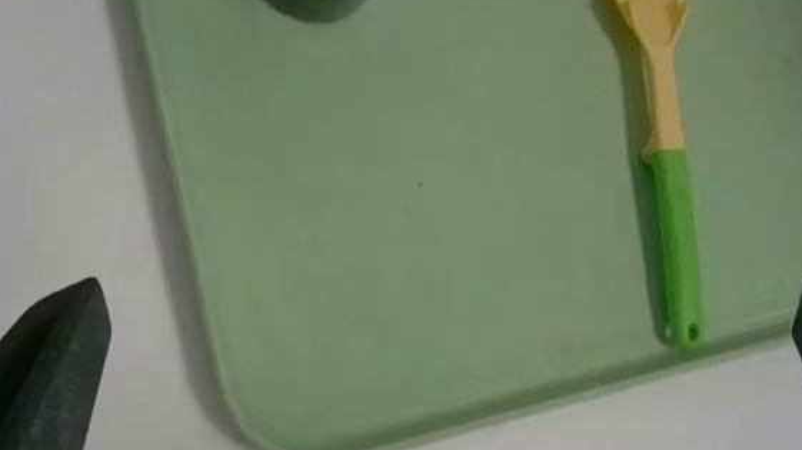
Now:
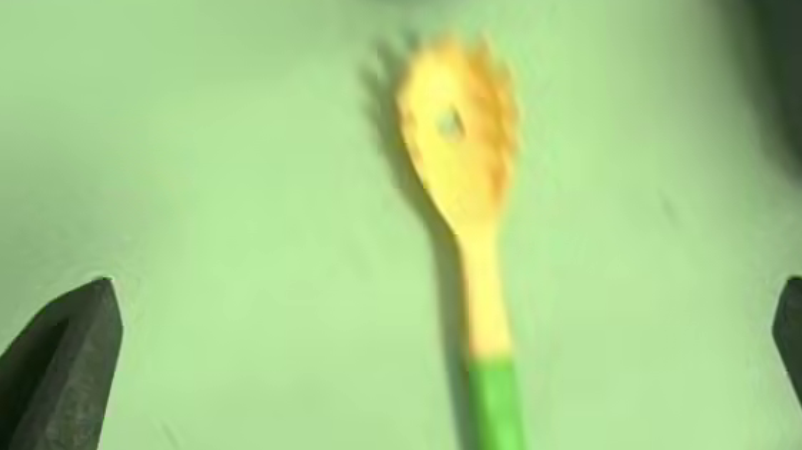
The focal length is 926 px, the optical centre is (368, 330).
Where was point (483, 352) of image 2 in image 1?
[664, 147]
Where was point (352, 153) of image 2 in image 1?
out of view
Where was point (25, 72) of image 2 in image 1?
out of view
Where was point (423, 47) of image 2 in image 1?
out of view
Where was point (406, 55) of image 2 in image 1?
out of view
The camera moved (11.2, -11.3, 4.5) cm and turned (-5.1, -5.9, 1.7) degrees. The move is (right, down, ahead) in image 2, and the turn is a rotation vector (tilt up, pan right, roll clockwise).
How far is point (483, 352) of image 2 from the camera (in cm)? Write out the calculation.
Match in image 1: (664, 147)
Lens distortion: small
With the camera's turn undone = (664, 147) rotated by (5.1, 5.9, -1.7) degrees = (774, 39)
Shift in y = 39 - 352 = -313 px
Pixels from centre = 39 - 330 = -291 px
Depth = (focal length * move down - pixels from centre * move ahead) / shift = (926 * (-11.3) - (-291) * 4.5) / (-313) = (-10463.8 - (-1309.5)) / (-313) = -9154.3 / (-313) = 29.2 cm
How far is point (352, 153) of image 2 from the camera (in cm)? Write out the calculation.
Match in image 1: out of view, so can't triangulate
Depth by eye: about 29.2 cm
